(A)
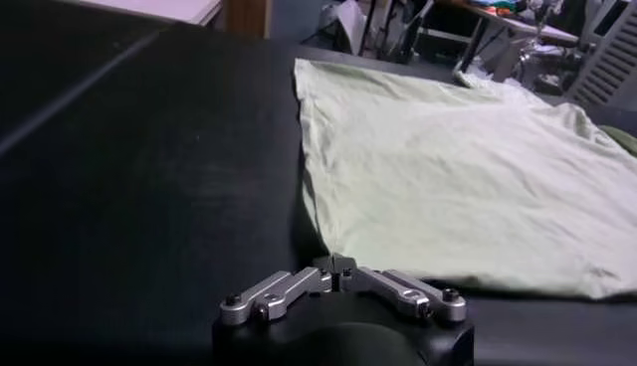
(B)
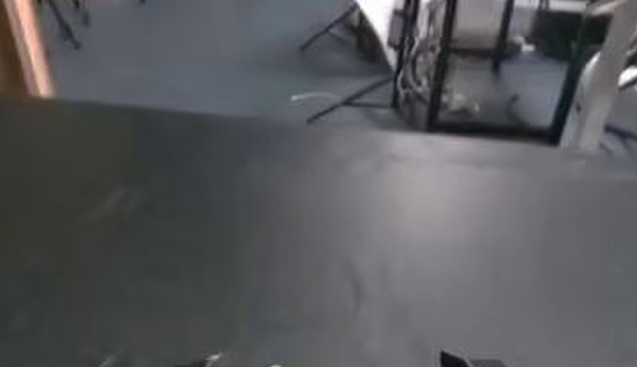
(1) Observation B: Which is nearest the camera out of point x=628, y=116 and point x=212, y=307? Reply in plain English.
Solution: Looks like point x=212, y=307.
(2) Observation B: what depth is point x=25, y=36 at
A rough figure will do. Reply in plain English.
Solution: The depth is 105 cm.
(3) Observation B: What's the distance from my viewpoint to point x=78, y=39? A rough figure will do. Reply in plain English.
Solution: That's 338 cm.
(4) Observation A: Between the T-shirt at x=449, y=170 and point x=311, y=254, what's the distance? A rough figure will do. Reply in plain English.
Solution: Just about 20 cm.
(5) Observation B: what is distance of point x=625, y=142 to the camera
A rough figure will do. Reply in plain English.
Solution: Around 247 cm.
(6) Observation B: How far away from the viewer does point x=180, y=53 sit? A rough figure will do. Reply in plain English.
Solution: Around 327 cm.
